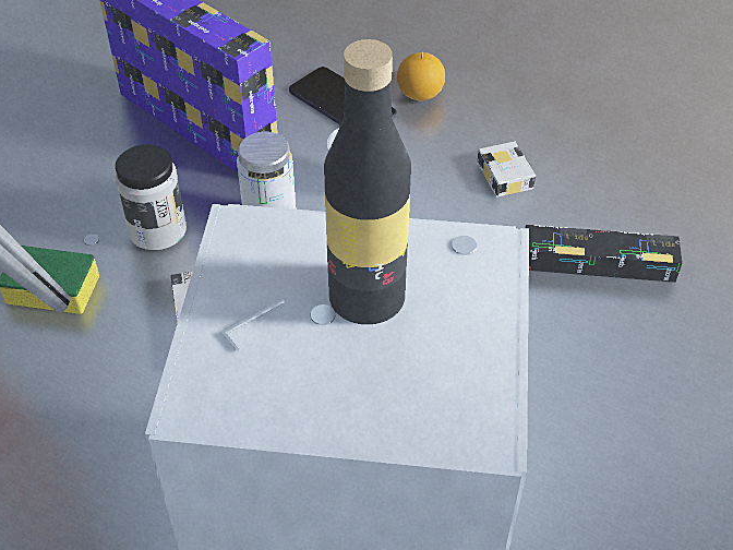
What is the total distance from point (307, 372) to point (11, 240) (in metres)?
0.29

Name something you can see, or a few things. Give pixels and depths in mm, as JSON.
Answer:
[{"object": "box", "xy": [193, 71], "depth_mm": 1346}, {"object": "coin", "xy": [323, 314], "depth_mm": 797}, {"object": "bottle", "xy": [367, 193], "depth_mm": 688}]

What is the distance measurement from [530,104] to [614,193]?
0.21 metres

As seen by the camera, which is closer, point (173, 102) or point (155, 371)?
point (155, 371)

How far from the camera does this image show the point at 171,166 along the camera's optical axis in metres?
1.26

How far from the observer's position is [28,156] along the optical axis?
1446 millimetres

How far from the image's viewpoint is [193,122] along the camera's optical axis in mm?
1427

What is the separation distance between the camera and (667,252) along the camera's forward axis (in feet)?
4.19

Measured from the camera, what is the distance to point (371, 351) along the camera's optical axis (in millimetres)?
776

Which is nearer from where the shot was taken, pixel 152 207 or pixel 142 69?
pixel 152 207

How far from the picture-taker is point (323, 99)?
1515 millimetres

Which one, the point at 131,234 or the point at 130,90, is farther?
the point at 130,90

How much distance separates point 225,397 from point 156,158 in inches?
22.97

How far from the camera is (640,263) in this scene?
1.27m

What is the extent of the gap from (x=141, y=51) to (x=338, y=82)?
0.30 metres

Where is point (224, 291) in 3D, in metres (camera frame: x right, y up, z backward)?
(-0.112, -0.013, -0.814)

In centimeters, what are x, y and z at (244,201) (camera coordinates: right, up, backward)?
(-15.3, 9.2, -129.4)

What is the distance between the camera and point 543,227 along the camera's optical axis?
4.281ft
